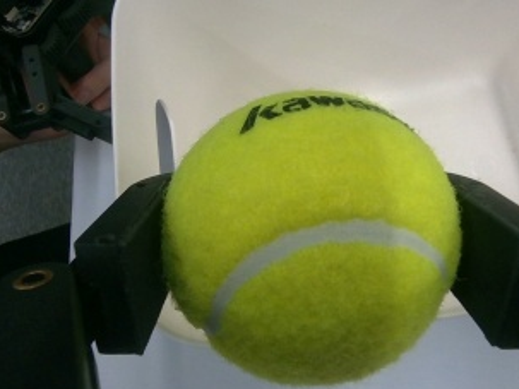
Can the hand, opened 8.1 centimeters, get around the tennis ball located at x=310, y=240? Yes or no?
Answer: Yes
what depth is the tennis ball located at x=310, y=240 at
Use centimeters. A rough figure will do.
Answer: 7 centimeters
